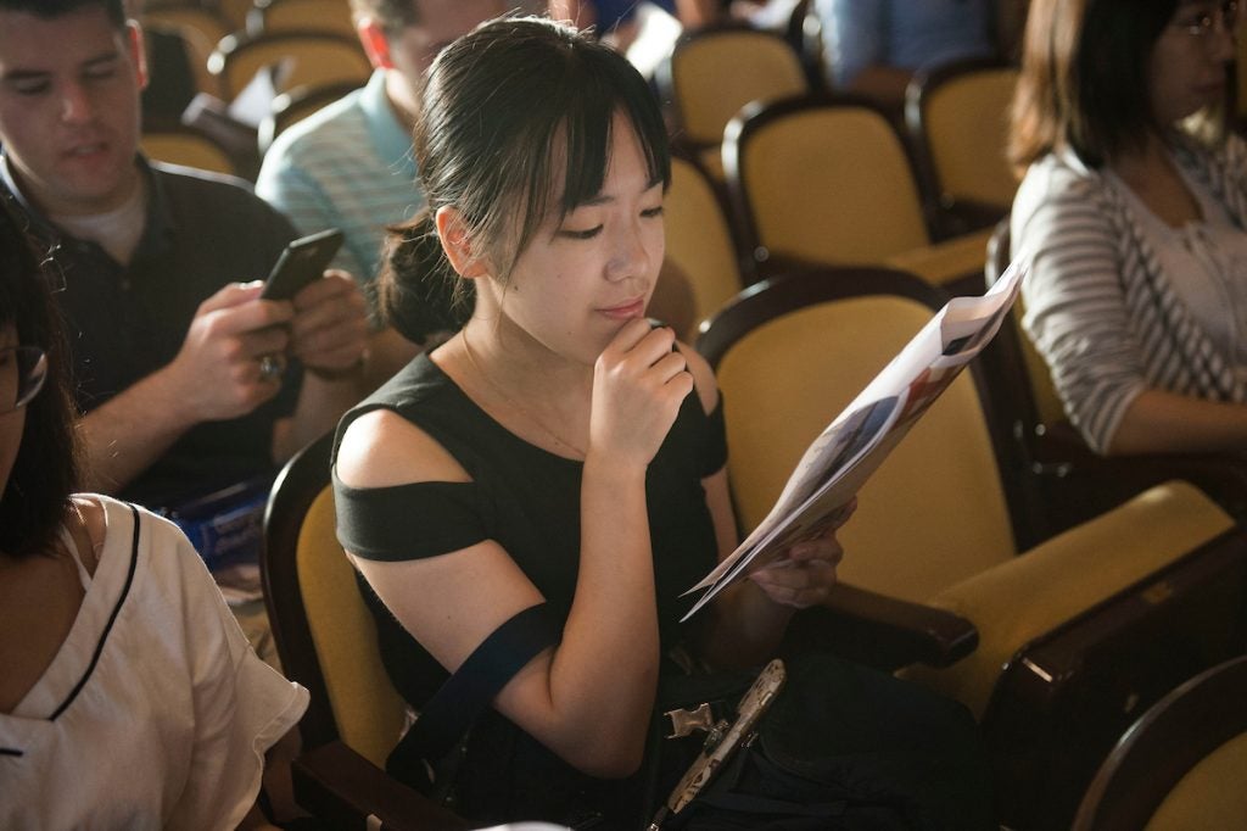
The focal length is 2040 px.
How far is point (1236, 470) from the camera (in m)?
1.937
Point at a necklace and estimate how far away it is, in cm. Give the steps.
Location: (516, 403)
Opposite edges: (459, 332), (582, 458)
Span in the image = √((582 - 459)² + (458 - 332)²) = 176 px
True span ≈ 13.8 cm
Depth = focal length · true span / span in the image = 2040 · 13.8 / 176 = 160.0 cm
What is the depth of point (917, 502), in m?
1.941
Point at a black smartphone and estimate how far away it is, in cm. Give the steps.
Location: (301, 263)
Opposite edges: (263, 299), (339, 229)
Span in the image = √((339 - 263)² + (299 - 229)²) = 103 px
True span ≈ 8.6 cm
Depth = focal length · true span / span in the image = 2040 · 8.6 / 103 = 170.3 cm
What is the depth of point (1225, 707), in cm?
126.6
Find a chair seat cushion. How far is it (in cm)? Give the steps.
Location: (1068, 581)
Opposite edges: (913, 679), (1207, 497)
Span in the image = √((1207 - 913)² + (679 - 497)²) = 346 px
True span ≈ 29.6 cm
Depth = focal length · true span / span in the image = 2040 · 29.6 / 346 = 174.5 cm
